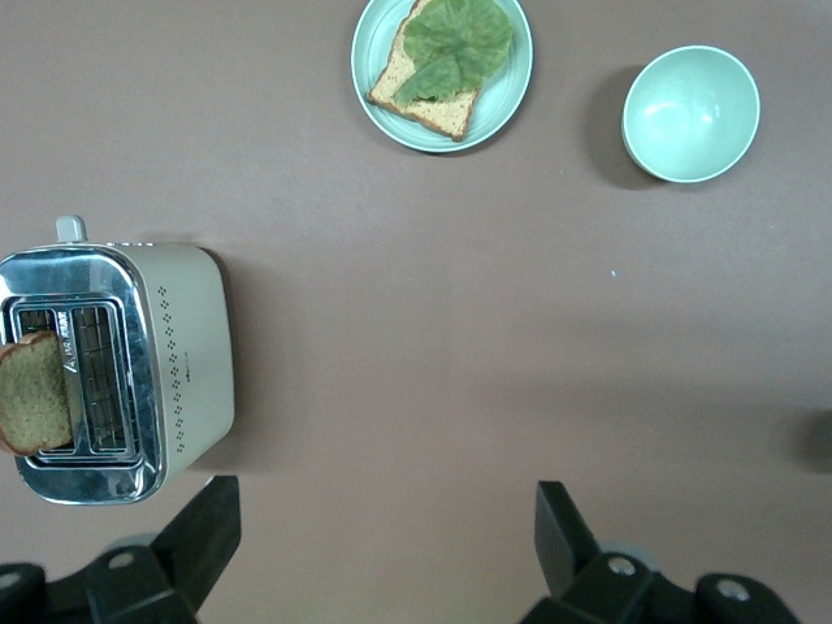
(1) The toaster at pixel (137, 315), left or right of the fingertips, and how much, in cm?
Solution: left 25.0
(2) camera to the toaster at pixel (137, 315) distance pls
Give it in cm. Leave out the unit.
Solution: 45.9
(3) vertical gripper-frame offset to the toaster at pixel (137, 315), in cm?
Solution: up 3.8
